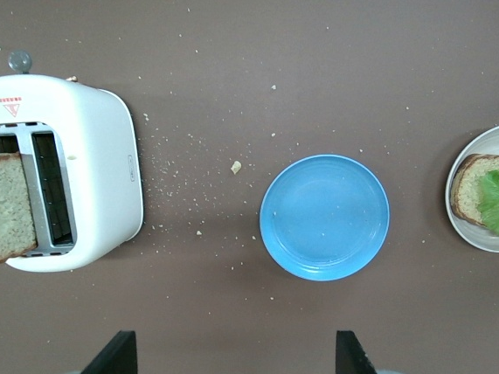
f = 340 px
The lateral and vertical move bringing the gripper in line with the toaster at (70, 129) is 7.5 inches left and 5.1 inches up.
The arm's lateral step to align the jaws with the bread at (6, 234) is 9.8 inches left.
From the hand camera's perspective, the bread at (6, 234) is offset from the gripper centerline by 0.8 inches up.
The camera's distance to the toaster at (70, 129) comes out to 14.1 inches.
Aligning the TCP with the blue plate at (324, 212) requires a shift to the right.
Pointing the TCP at the blue plate at (324, 212) means moving it in the image up.
